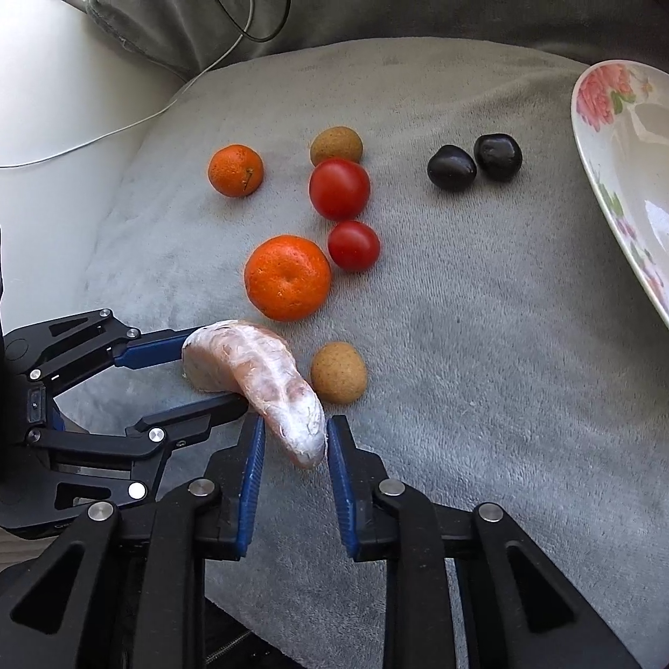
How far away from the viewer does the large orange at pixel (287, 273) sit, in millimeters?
I'd estimate 144 mm.
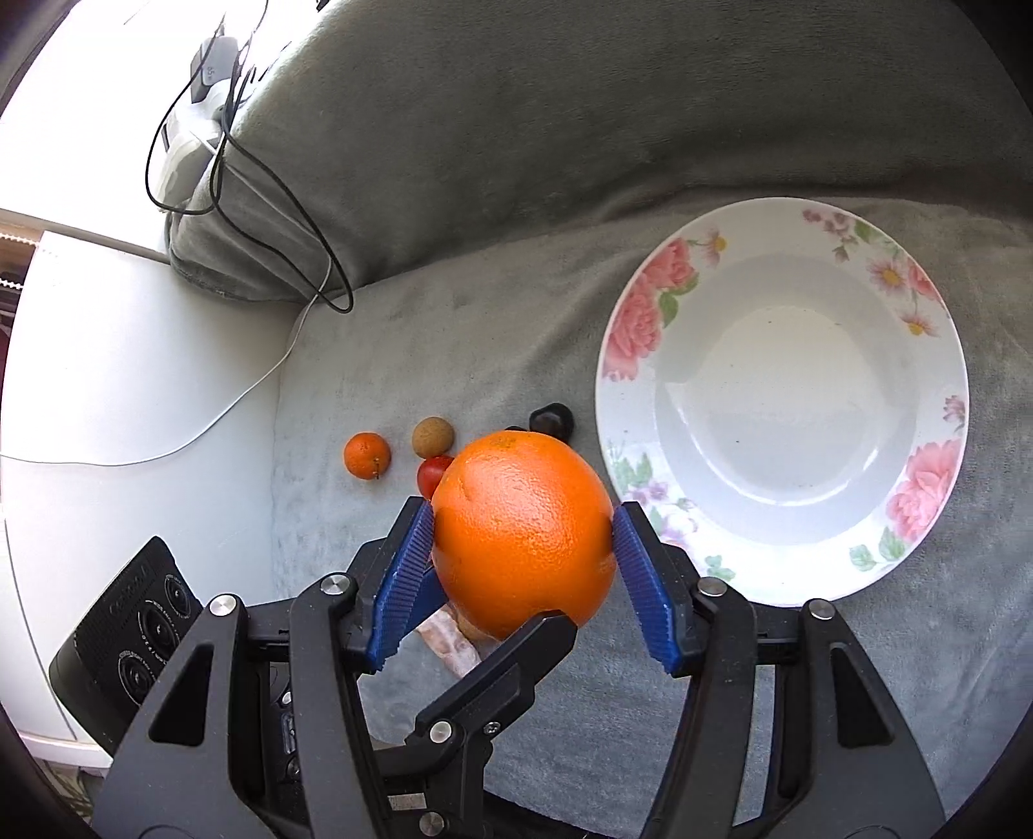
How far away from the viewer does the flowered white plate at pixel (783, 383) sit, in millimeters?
I'd estimate 157 mm.
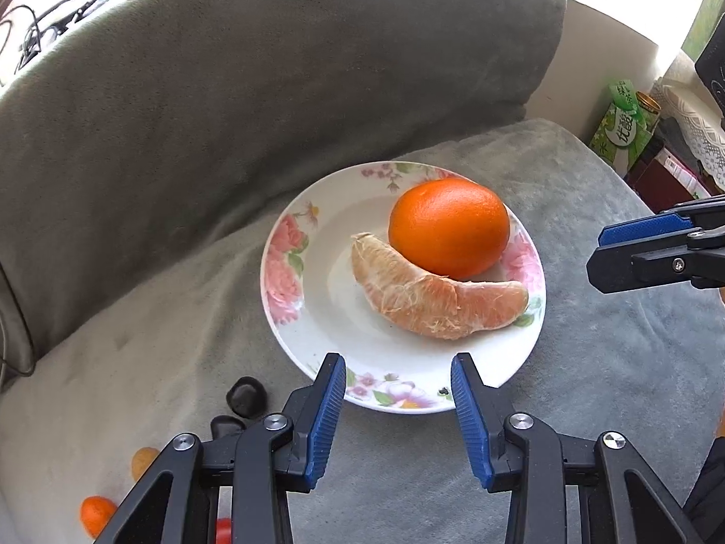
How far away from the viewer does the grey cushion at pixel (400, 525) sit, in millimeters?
I'd estimate 141 mm.
